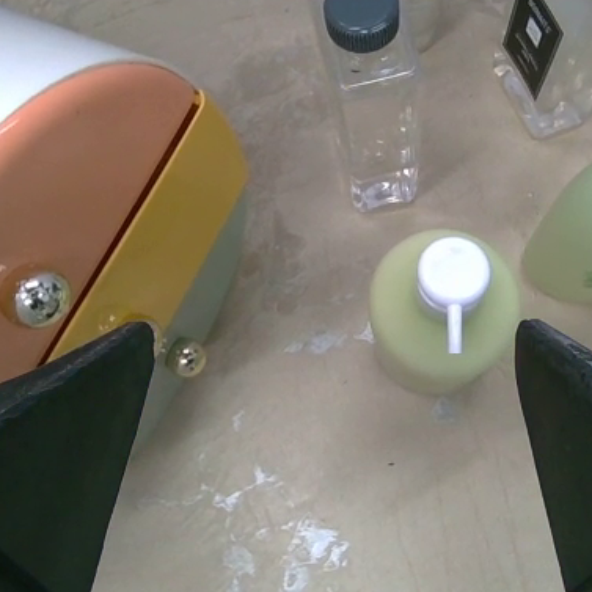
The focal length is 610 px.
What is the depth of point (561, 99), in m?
0.403
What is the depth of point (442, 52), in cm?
48.1
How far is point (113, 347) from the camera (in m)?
0.125
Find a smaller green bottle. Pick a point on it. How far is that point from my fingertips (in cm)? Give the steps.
Where the fingertips would meet: at (332, 335), depth ~ 14.8 cm
Smaller green bottle: at (443, 299), depth ~ 25.0 cm
Ahead = object depth - fingertip depth = 25.0 - 14.8 = 10.2 cm
Right of the fingertips ~ 4.0 cm
Down from the fingertips ~ 0.2 cm
Total distance = sqrt(ahead**2 + right**2 + down**2) = sqrt(10.2**2 + 4.0**2 + 0.2**2) = 11.0 cm
